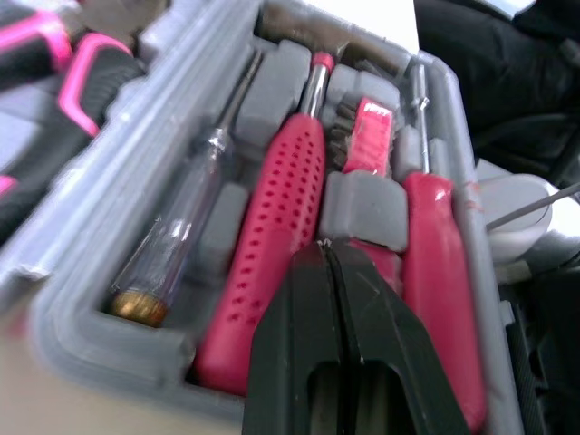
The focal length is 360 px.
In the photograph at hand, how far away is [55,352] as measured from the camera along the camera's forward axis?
68 millimetres

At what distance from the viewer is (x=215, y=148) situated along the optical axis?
4.63 inches

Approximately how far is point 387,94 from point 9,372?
0.545 feet

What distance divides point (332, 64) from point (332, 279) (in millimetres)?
128

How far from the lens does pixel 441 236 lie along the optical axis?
11.3 cm

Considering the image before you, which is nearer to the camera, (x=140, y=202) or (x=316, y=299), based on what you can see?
(x=316, y=299)

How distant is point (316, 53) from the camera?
0.169 meters

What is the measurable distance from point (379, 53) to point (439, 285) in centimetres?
13.6

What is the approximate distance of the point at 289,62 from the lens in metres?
0.156

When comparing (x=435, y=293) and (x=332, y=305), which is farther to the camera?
(x=435, y=293)

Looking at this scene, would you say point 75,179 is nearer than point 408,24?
Yes

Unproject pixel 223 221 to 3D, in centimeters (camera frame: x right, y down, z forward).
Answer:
(-2.0, 0.0, 10.5)

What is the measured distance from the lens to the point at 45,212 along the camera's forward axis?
0.083m

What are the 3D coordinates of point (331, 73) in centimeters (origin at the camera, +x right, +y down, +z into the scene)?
(1.8, -6.8, 16.3)

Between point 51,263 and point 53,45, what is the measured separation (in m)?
0.081

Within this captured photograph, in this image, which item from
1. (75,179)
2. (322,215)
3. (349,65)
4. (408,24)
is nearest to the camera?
(75,179)

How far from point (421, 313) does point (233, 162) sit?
77 millimetres

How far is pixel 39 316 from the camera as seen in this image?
7.1 centimetres

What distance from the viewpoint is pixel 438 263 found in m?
0.106

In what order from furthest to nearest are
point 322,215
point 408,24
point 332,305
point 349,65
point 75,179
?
1. point 408,24
2. point 349,65
3. point 322,215
4. point 75,179
5. point 332,305

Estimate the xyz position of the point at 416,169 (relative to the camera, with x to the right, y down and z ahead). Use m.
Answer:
(0.049, -0.020, 0.140)

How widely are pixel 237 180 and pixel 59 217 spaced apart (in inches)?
2.17

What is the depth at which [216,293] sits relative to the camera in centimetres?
9.9
